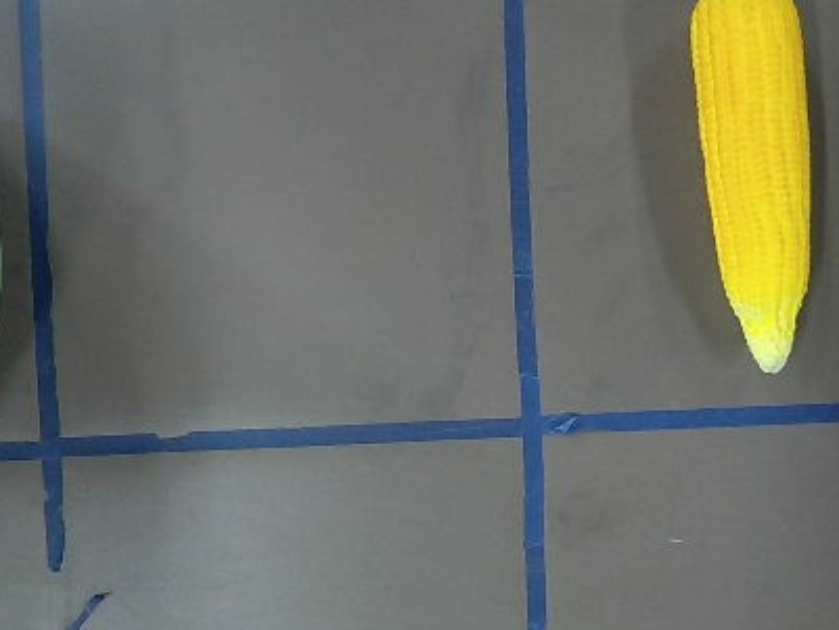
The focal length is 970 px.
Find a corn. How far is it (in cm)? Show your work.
Pixel: (743, 24)
Endpoints: (706, 175), (808, 165)
Size in pixels = sqrt((808 - 706)^2 + (175 - 165)^2) = 102 px
Real size ≈ 4.6 cm
Distance from the camera = focal length * real size / size in pixels = 970 * 4.6 / 102 = 43.7 cm
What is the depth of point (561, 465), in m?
0.49
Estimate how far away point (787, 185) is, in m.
0.45
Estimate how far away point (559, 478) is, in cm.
49.4
